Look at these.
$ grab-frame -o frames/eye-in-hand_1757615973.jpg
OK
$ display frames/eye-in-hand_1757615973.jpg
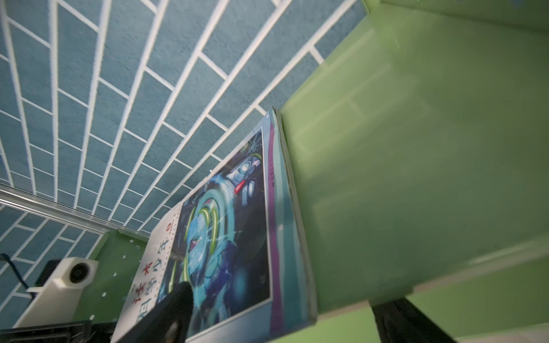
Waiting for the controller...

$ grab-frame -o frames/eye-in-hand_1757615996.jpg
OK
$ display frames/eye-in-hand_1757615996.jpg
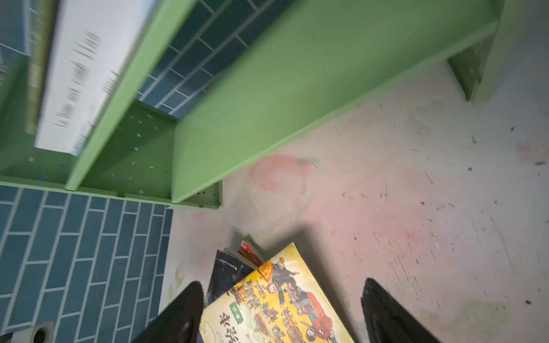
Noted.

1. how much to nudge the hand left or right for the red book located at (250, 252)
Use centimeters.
5.4 cm left
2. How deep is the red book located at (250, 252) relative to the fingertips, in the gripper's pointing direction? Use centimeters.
21.6 cm
